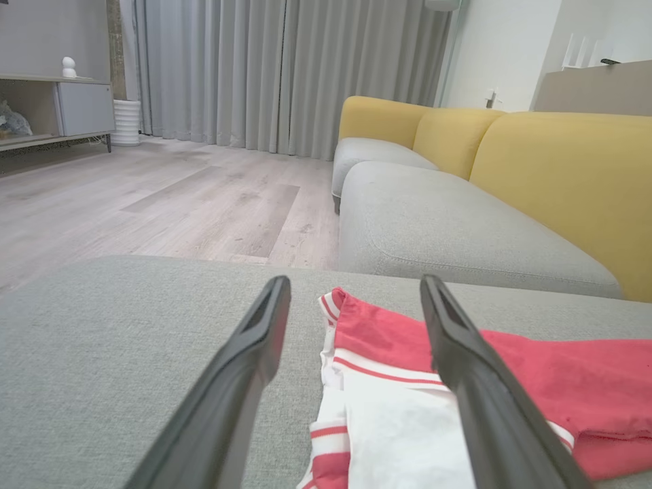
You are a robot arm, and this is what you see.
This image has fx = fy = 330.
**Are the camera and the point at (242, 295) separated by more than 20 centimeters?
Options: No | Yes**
Yes

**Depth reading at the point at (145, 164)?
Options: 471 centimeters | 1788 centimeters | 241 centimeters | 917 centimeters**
241 centimeters

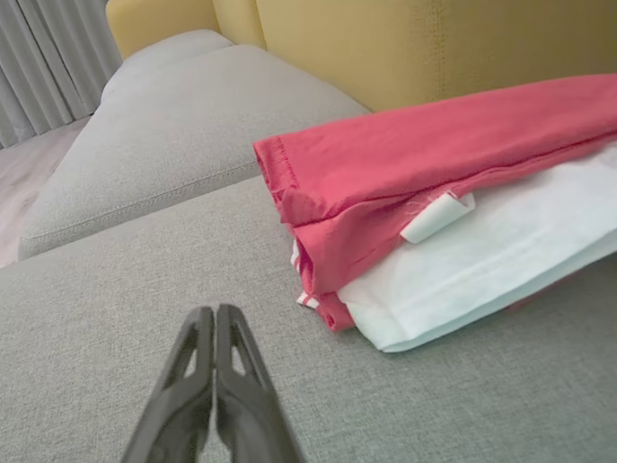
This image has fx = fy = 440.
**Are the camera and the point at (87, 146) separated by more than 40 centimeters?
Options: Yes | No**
Yes

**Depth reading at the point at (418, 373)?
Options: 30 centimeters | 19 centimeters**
19 centimeters

